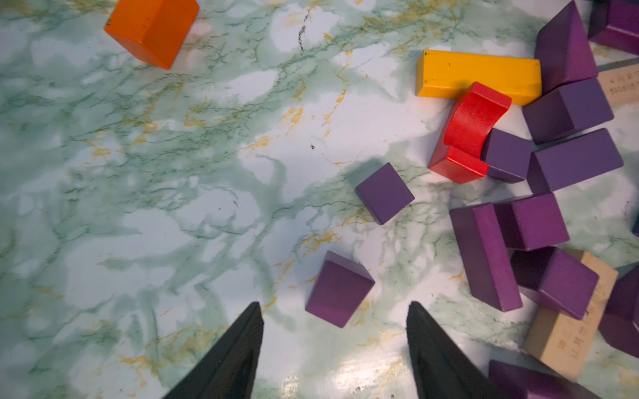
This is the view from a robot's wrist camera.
**Question:** Between the red arch at pixel (472, 130) and the purple cube at pixel (383, 193), what's the distance? Tell me briefly.
**Answer:** 8.2 cm or so.

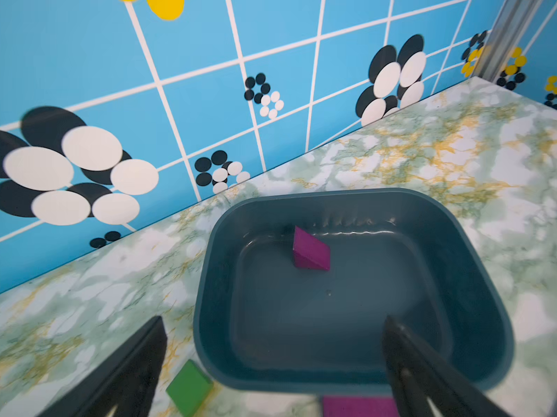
**Question:** Between the spot at (78, 113) and the green block at pixel (188, 387), what's the distance? Tell me briefly.
**Answer:** 27.6 cm or so.

